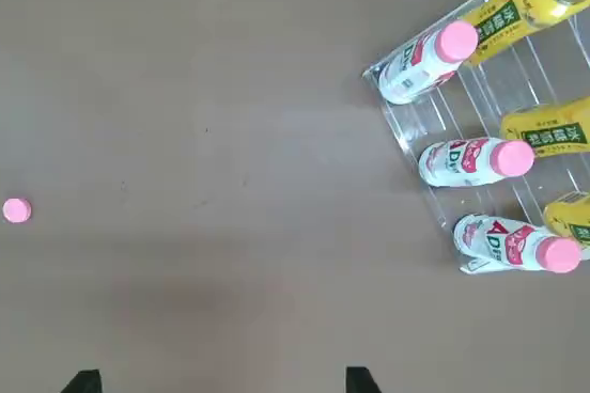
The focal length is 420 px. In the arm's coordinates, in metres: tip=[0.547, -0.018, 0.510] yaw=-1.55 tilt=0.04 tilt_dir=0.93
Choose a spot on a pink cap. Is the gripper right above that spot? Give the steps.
Pink cap: at (456, 42)
Where the gripper would land: (257, 232)
Offset right in the image ~ 0.215 m
Offset up in the image ~ 0.222 m
Image right, in the arm's axes = (cos(yaw), sin(yaw)) = (cos(-1.55), sin(-1.55)) = (0.021, -1.000)
Image up, in the arm's axes = (-sin(yaw), cos(yaw)) = (1.000, 0.021)
Move = offset right * image right + offset up * image up = 0.215 * (0.021, -1.000) + 0.222 * (1.000, 0.021) = (0.227, -0.210) m
Target = tip + move = (0.547, -0.018) + (0.227, -0.210) = (0.774, -0.228) m
Length of the move = sqrt(0.227**2 + (-0.210)**2) = 0.309 m
Lined up (within 0.02 m)? 0.309 >= 0.02, so no
